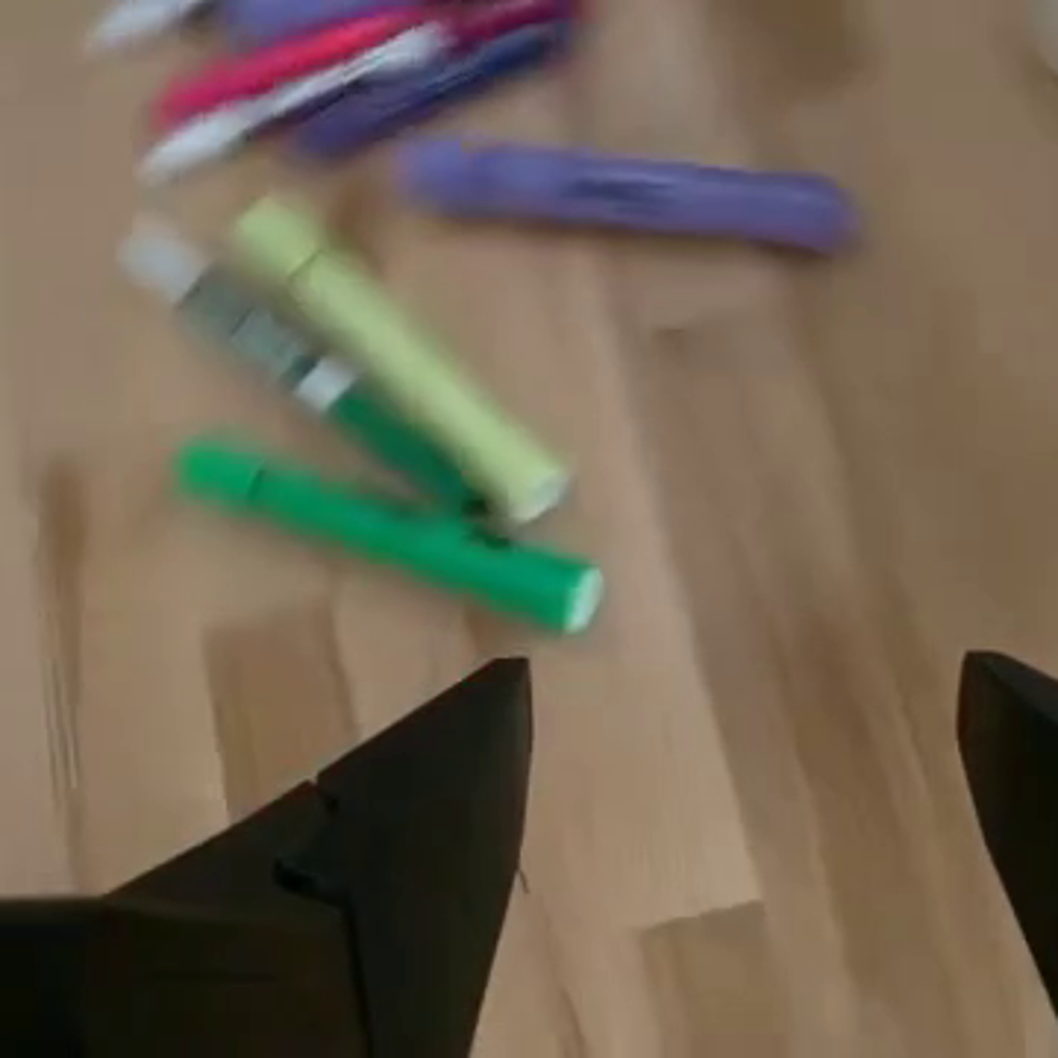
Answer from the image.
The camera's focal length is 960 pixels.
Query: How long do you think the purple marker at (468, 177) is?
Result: ~4.6 inches
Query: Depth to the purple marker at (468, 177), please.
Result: ~9.8 inches
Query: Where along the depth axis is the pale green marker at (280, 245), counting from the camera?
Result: ~10.2 inches
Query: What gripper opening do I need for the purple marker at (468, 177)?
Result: ~0.7 inches
